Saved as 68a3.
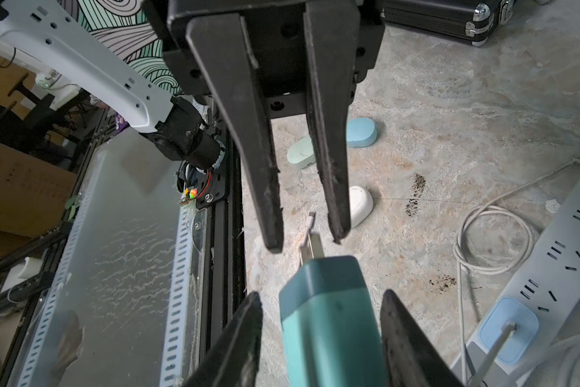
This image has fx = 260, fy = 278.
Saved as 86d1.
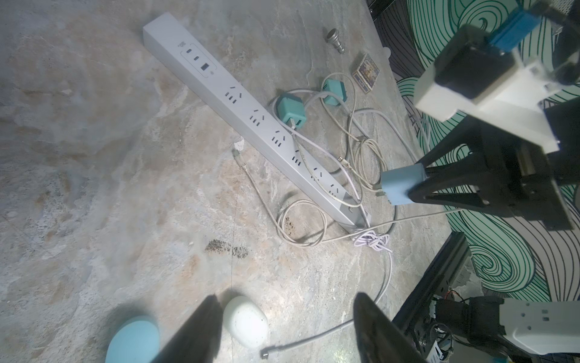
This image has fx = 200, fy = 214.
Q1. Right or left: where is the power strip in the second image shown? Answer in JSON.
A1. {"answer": "left"}

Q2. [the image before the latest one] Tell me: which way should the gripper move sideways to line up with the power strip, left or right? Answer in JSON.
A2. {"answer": "right"}

